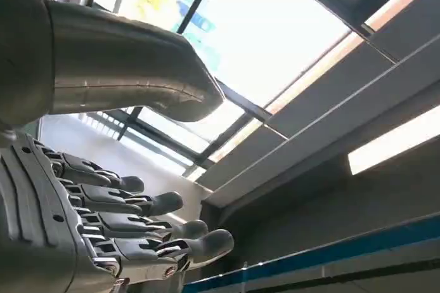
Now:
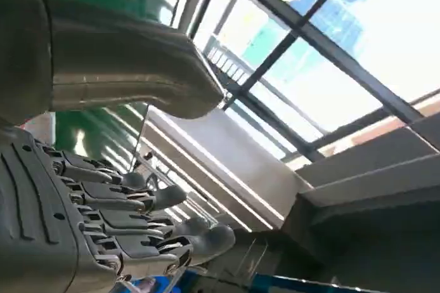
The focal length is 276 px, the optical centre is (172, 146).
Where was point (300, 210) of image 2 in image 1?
[209, 214]
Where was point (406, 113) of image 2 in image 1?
[261, 114]
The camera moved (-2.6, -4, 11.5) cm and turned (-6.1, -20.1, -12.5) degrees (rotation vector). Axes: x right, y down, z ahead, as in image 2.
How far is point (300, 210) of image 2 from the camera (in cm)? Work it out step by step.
In image 1: (209, 214)
Lens distortion: small
Corrected for the turn = (209, 214) rotated by (6.1, 20.1, 12.5) degrees = (299, 207)
Shift in y = 207 - 210 = -3 px, too small to triangulate
Estimated depth ≈ 547.0 cm
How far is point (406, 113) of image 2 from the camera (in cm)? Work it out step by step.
In image 1: (261, 114)
Lens distortion: small
Corrected for the turn = (261, 114) rotated by (6.1, 20.1, 12.5) degrees = (400, 111)
Shift in x = 400 - 406 = -6 px, too small to triangulate
Estimated depth ≈ 349.1 cm
